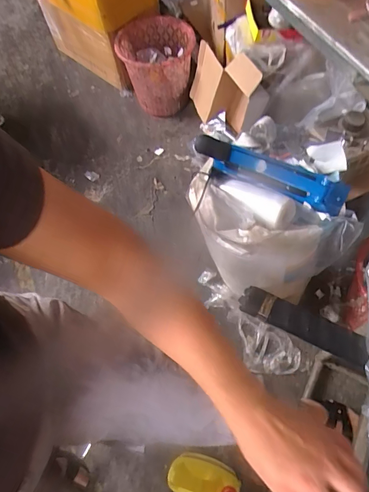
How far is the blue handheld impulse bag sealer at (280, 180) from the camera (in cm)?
72.4
